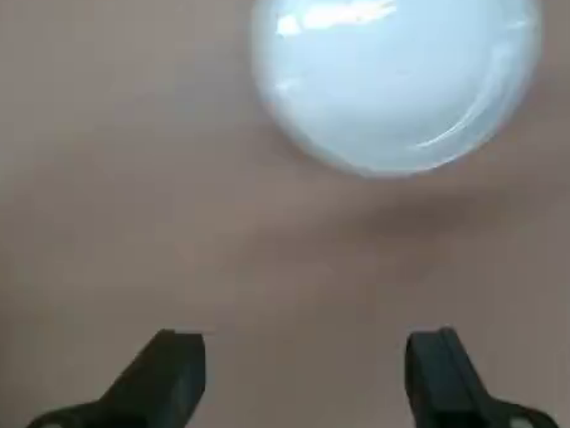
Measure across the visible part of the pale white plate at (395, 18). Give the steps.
Real span: about 20.2 cm
Edges: (252, 32), (539, 32)
Apparent span = 539 - 252 = 287 px
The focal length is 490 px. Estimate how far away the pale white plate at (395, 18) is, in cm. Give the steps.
Distance = focal length * real span / apparent span = 490 * 20.2 / 287 = 34.5 cm
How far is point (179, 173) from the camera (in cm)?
37.5
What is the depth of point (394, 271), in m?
0.390
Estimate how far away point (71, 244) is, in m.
0.392
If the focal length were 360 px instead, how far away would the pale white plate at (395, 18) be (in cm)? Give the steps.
Distance = focal length * real span / apparent span = 360 * 20.2 / 287 = 25.3 cm
